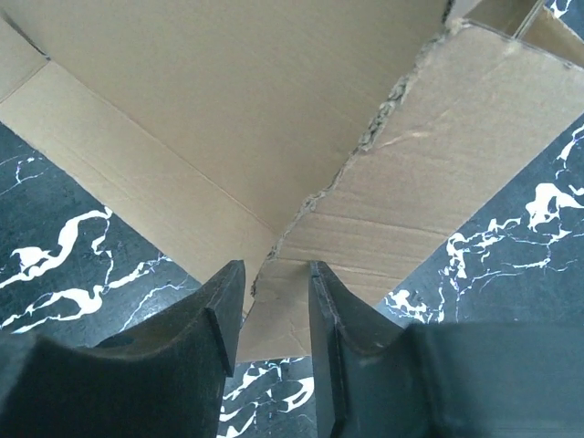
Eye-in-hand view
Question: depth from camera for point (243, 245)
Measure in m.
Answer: About 0.258 m.

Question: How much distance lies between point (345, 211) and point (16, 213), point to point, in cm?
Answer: About 24.9 cm.

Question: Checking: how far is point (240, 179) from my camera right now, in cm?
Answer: About 24.3 cm.

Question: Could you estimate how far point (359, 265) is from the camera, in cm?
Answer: About 14.5 cm.

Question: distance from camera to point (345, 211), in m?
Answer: About 0.126 m.

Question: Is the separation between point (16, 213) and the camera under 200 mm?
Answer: No.

